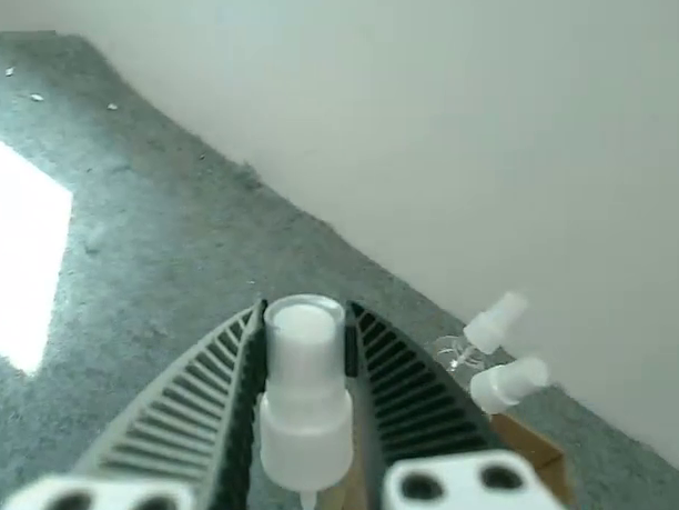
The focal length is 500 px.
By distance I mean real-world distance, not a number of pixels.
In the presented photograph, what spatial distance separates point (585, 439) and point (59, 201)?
1.802ft

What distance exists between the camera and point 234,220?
1.698 ft

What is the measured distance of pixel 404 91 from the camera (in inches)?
18.58

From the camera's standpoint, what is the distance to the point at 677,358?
1.582ft

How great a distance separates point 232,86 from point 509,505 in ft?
1.709

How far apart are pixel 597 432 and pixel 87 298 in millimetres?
515

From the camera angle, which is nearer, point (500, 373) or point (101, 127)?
point (500, 373)

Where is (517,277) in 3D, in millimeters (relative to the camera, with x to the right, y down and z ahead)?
(179, 22, 504)

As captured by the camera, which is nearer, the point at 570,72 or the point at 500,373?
the point at 500,373

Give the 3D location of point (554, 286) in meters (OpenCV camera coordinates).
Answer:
(0.212, 0.031, 0.495)

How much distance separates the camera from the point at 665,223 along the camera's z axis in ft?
1.450

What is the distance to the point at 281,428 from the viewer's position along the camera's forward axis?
5.07 inches

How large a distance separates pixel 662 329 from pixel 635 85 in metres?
0.229

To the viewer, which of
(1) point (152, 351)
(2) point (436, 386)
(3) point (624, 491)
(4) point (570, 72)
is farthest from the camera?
(3) point (624, 491)

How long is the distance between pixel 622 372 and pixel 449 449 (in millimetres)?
505

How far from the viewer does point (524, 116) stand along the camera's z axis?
0.447 m

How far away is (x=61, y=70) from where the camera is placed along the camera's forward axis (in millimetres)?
574

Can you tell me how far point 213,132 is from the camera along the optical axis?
55.3 cm

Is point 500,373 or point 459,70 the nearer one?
point 500,373

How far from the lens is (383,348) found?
11.2 centimetres

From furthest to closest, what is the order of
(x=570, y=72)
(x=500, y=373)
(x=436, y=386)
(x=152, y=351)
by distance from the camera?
(x=570, y=72), (x=152, y=351), (x=500, y=373), (x=436, y=386)

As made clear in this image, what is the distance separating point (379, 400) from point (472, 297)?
1.477ft

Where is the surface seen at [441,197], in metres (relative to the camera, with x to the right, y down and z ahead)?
(0.101, -0.057, 0.498)
